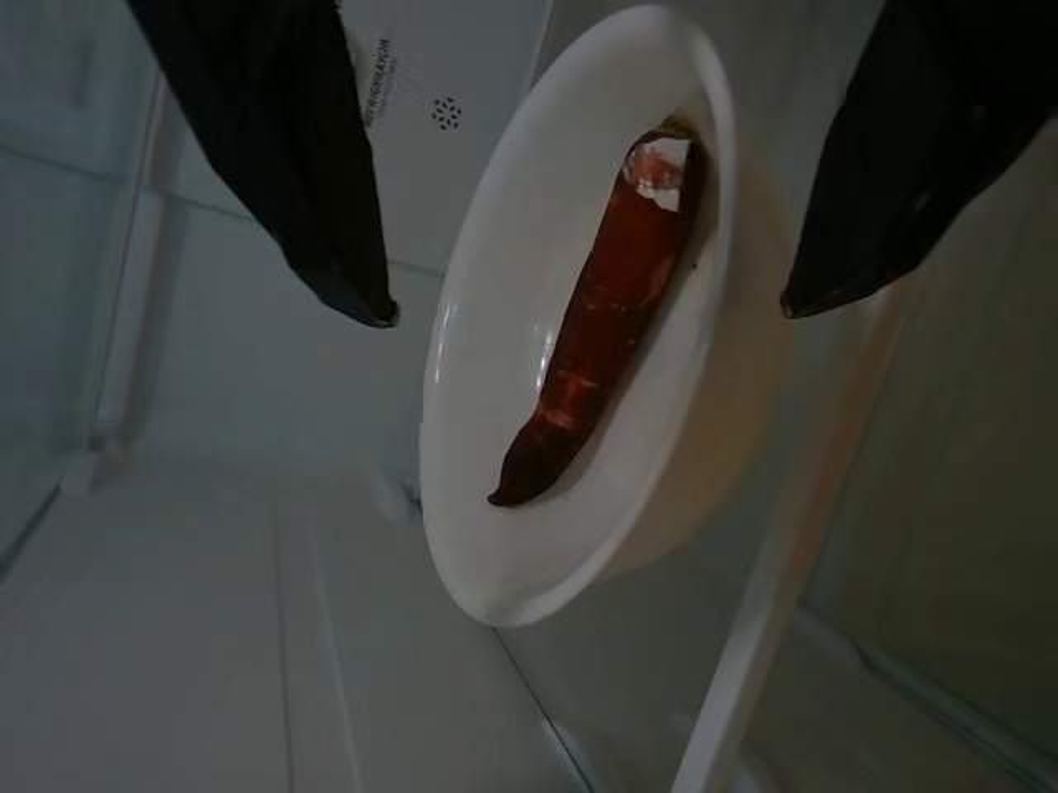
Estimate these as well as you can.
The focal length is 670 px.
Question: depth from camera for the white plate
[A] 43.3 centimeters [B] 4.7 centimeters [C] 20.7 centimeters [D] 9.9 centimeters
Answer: C

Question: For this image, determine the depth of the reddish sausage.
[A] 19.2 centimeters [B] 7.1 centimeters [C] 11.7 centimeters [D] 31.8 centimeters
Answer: A

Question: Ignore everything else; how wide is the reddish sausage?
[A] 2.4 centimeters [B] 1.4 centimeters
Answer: A

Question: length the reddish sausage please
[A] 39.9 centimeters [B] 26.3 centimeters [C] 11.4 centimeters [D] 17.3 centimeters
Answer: C

